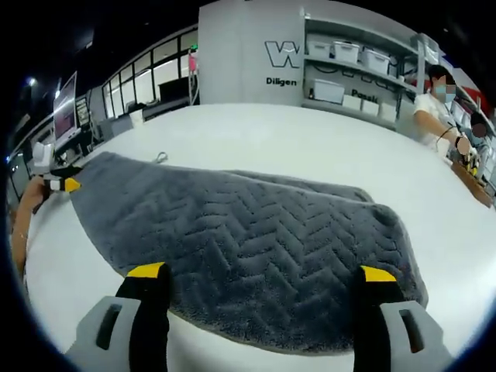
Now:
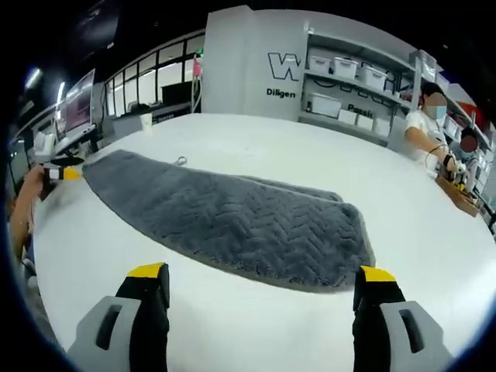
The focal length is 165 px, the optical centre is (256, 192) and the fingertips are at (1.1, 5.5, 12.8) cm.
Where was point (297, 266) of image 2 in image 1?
[317, 325]
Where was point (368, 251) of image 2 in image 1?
[418, 284]
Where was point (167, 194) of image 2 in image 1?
[134, 203]
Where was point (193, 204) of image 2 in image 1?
[160, 217]
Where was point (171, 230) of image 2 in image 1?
[130, 260]
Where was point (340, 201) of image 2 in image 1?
[370, 201]
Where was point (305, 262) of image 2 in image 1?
[329, 314]
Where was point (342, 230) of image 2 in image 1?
[379, 248]
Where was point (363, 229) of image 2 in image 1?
[407, 246]
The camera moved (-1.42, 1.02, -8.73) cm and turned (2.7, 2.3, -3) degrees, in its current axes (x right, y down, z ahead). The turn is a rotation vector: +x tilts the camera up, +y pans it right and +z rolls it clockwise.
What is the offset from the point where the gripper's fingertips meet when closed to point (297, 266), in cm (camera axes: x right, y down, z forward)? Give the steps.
In image 1: (317, 325)
Lens distortion: too large to triangulate
Estimated depth ≈ 15.8 cm
Right of the camera ≈ 4.4 cm
Down from the camera ≈ 7.9 cm
Offset = (right, down, depth) - fingertips = (4.4, 7.9, 15.8) - (1.1, 5.5, 12.8) = (3.3, 2.4, 3.0) cm
Between the fingers? no
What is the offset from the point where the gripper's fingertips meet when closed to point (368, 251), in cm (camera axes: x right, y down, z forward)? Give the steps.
In image 1: (418, 284)
Lens distortion: too large to triangulate
Estimated depth ≈ 15.8 cm
Right of the camera ≈ 13.8 cm
Down from the camera ≈ 7.2 cm
Offset = (right, down, depth) - fingertips = (13.8, 7.2, 15.8) - (1.1, 5.5, 12.8) = (12.7, 1.7, 3.0) cm
Between the fingers? no
